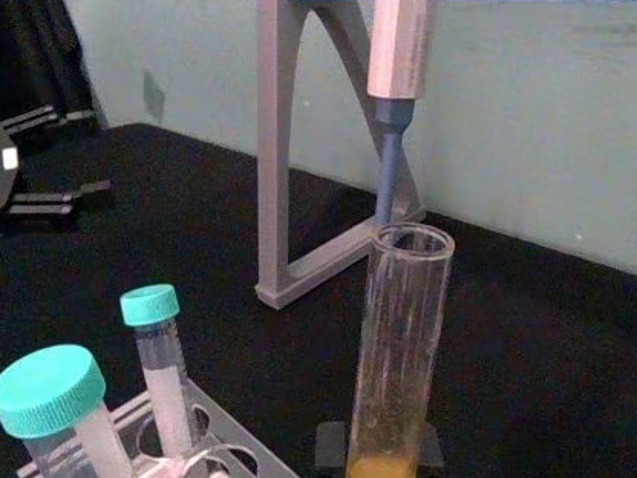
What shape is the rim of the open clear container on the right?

Round, like a ring

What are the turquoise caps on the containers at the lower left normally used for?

Sealing the tubes

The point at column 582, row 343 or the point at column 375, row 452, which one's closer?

The point at column 375, row 452

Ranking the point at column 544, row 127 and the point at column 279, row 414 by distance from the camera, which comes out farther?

The point at column 544, row 127

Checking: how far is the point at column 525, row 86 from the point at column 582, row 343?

Approximately 18.0 cm

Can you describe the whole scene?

A black surface holds a rack with two turquoise-capped tubes at the lower left and a tall, open clear cylinder with some amber material at the bottom. Behind them stands a grey frame-like stand, with a pale and blue tool hanging next to it. A pale wall runs along the back.

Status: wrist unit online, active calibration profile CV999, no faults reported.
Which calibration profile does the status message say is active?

The active calibration profile is CV999.

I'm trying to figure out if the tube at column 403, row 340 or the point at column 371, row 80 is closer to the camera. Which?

The tube at column 403, row 340

